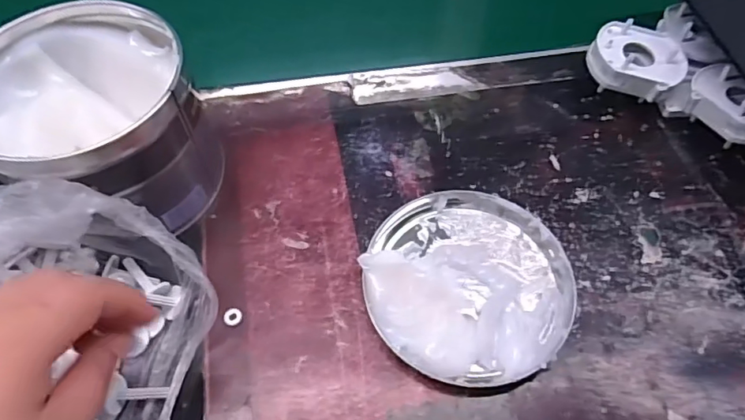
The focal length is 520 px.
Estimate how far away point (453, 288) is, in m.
0.313
